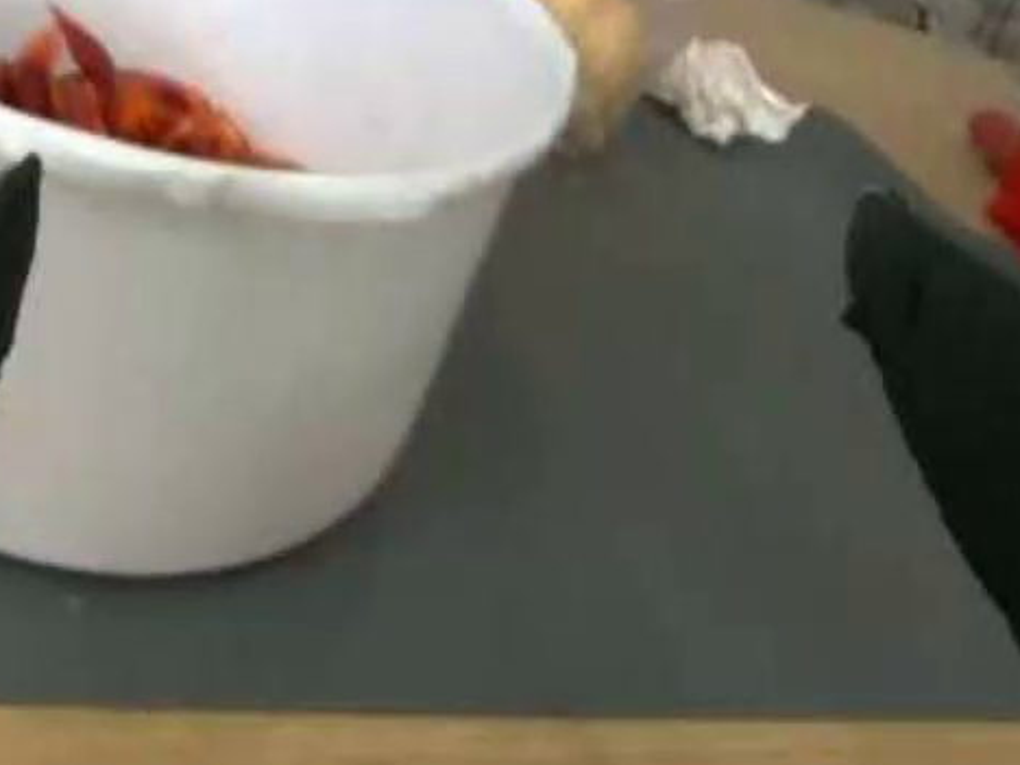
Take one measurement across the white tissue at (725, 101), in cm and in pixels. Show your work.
True size ≈ 4.6 cm
Edges: (695, 135), (756, 69)
Size in the image = sqrt((756 - 695)^2 + (135 - 69)^2) = 90 px
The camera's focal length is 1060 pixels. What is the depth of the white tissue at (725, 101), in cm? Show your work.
Depth = focal length * true size / size in the image = 1060 * 4.6 / 90 = 54.2 cm
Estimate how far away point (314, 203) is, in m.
0.20
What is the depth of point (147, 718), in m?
0.23
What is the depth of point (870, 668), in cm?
30.4
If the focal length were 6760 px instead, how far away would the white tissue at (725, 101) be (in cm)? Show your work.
Depth = focal length * true size / size in the image = 6760 * 4.6 / 90 = 345.5 cm
